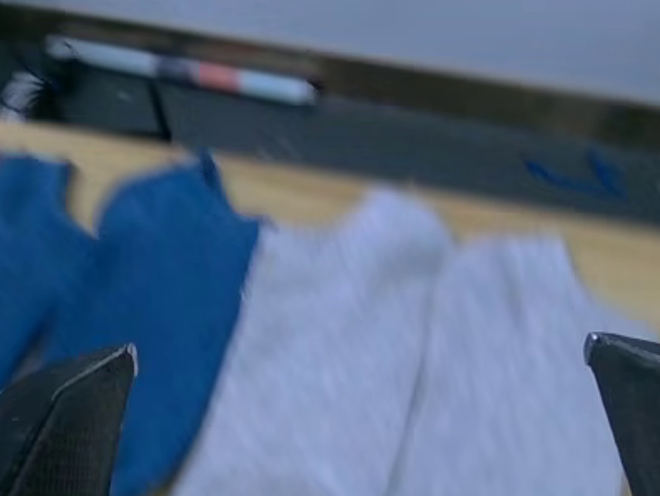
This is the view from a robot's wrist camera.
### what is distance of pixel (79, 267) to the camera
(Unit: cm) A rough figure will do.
The camera is 32 cm from pixel (79, 267).

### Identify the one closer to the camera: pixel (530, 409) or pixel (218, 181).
That's pixel (530, 409).

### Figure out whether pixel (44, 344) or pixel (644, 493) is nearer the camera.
Going with pixel (644, 493).

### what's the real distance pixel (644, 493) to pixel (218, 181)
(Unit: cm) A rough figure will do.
Estimated: 28 cm.

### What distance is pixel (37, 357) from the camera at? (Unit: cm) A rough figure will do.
The depth is 29 cm.

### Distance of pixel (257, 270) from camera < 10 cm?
no

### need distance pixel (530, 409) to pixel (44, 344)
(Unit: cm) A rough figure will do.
My estimate is 21 cm.

